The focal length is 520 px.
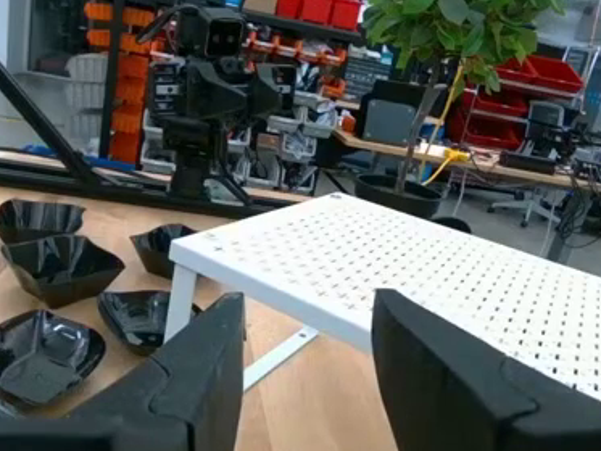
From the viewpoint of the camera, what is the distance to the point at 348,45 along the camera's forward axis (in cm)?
229.1

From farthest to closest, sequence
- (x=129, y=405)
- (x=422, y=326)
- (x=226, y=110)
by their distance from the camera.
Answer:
(x=226, y=110) → (x=422, y=326) → (x=129, y=405)

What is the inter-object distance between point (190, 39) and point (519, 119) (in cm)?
395.2

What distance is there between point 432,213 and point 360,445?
43.6 cm

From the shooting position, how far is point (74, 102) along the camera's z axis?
8.514 feet

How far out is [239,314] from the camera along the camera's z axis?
0.300ft

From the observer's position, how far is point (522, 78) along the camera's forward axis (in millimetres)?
4247

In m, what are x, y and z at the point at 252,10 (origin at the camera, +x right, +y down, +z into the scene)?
(-0.207, -0.905, 2.153)

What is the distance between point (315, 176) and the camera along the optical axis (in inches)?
102.55

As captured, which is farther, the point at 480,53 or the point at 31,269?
the point at 480,53

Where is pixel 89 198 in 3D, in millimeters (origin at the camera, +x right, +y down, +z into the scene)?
(-308, -39, 727)

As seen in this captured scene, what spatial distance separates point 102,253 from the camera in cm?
48.8

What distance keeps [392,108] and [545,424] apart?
243.6 cm

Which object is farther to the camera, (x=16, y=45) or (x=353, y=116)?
(x=16, y=45)

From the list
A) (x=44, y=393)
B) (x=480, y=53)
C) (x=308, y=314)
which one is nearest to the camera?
(x=308, y=314)

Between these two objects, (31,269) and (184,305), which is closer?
(184,305)

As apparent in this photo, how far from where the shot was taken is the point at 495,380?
0.068 meters

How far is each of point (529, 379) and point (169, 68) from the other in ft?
1.810

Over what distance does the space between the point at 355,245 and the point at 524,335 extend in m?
0.115

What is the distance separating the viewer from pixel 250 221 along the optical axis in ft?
1.126

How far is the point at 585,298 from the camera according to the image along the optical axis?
33.6cm

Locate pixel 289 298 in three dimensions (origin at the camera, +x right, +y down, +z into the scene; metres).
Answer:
(-0.006, 0.036, 0.256)

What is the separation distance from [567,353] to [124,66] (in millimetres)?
2515
